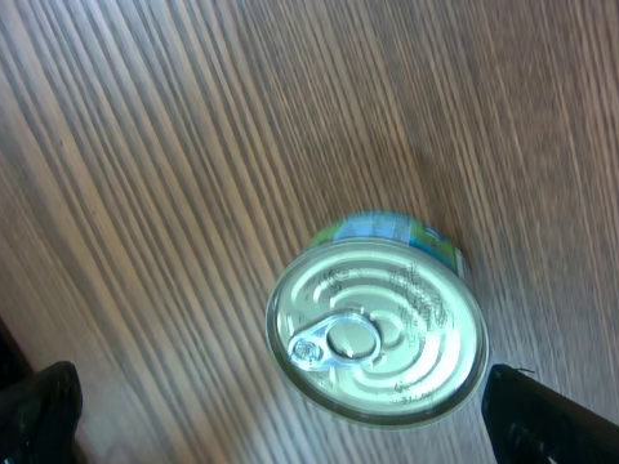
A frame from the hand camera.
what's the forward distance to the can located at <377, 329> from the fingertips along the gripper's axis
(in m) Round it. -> 0.04
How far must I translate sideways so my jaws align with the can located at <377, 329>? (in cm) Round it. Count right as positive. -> +3
